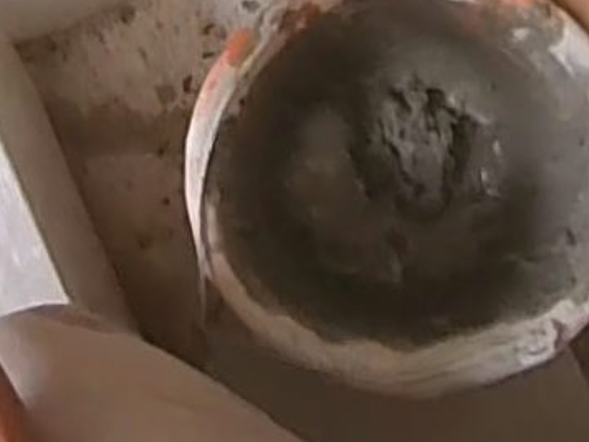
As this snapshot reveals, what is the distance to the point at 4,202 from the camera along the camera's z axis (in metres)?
0.577

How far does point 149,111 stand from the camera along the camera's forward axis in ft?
2.455

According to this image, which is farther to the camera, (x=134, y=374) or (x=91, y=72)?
(x=91, y=72)

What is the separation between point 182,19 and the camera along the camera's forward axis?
29.57 inches

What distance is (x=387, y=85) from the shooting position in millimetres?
695

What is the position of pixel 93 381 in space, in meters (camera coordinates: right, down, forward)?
(-0.093, 0.074, 0.456)

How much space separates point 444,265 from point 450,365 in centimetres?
14.7

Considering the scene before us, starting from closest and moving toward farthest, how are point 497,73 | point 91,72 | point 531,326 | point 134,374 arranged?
point 134,374 < point 531,326 < point 497,73 < point 91,72

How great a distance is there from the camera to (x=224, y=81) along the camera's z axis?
0.589 meters

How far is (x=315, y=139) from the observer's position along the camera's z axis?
0.707 metres

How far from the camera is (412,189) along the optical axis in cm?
70.6

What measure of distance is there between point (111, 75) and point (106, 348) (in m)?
0.331

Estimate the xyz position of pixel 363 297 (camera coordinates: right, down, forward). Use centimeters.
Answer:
(4.8, 5.4, 71.5)

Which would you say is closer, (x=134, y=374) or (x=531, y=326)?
(x=134, y=374)

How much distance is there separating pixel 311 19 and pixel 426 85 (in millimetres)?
131

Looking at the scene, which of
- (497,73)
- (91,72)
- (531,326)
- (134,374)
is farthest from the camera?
(91,72)

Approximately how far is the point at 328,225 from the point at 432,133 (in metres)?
0.097

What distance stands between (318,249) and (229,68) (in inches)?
6.85

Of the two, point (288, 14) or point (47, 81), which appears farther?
point (47, 81)

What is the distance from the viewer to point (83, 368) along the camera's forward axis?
45.8 centimetres

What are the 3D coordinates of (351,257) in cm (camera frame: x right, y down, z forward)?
(4.0, 2.6, 71.2)

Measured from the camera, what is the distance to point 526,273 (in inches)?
24.88

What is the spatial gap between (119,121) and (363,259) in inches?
8.29
